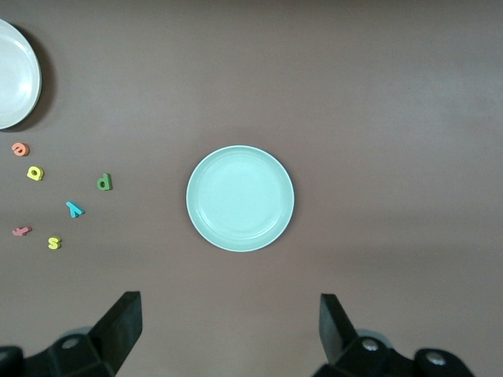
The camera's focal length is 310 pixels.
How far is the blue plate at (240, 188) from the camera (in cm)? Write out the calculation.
True span ≈ 19.7 cm
Edge pixels: (186, 198), (293, 198)
Span in pixels = 293 - 186 = 107 px
Depth = focal length · true span / span in pixels = 310 · 19.7 / 107 = 57.1 cm
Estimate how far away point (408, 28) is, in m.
0.52
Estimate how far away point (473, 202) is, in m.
0.56
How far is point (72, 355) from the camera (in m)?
0.10
